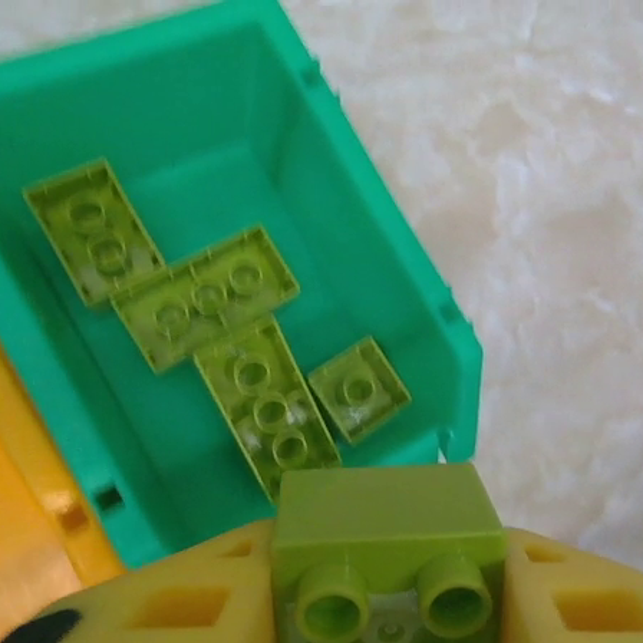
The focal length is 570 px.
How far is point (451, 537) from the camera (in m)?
0.076
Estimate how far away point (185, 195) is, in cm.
24.0
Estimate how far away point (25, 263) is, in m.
0.182
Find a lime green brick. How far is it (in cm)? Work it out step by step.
Pixel: (105, 250)
Edge pixels: (63, 174), (126, 286)
Size in pixels = sqrt((126 - 63)**2 + (286 - 174)**2) = 129 px
Real size ~ 4.6 cm
Depth = focal length * real size / size in pixels = 570 * 4.6 / 129 = 20.3 cm
